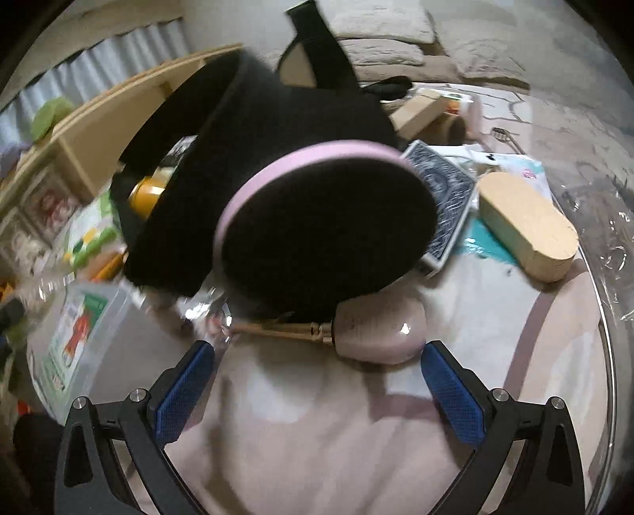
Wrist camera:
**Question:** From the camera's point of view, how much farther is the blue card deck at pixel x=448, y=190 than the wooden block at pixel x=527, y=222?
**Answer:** 0.040 m

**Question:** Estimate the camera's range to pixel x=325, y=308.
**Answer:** 0.127 m

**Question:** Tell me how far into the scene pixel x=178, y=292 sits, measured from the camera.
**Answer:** 0.115 m

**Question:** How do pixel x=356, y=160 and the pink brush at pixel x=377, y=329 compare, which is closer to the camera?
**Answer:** pixel x=356, y=160

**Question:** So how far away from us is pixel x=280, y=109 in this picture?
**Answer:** 0.111 m

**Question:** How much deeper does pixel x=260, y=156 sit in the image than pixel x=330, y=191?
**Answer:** 0.025 m

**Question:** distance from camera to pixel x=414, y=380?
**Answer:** 0.098 m

